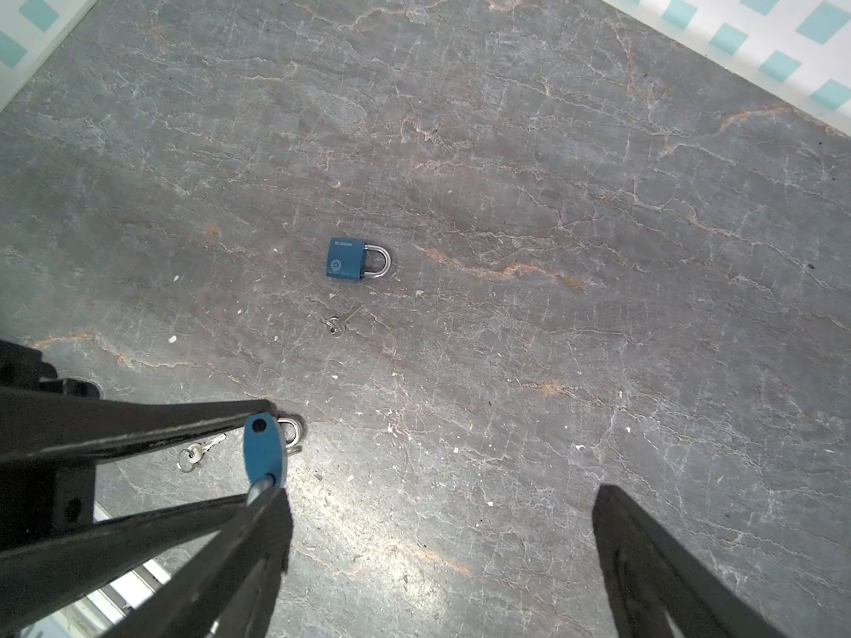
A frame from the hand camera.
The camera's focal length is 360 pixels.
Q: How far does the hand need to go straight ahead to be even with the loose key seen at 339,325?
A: 253 millimeters.
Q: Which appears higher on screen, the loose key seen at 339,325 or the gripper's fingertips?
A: The loose key seen at 339,325 is higher in the camera image.
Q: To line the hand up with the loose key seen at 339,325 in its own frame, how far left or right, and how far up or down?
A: The gripper should go 99 millimeters to the left and 88 millimeters down.
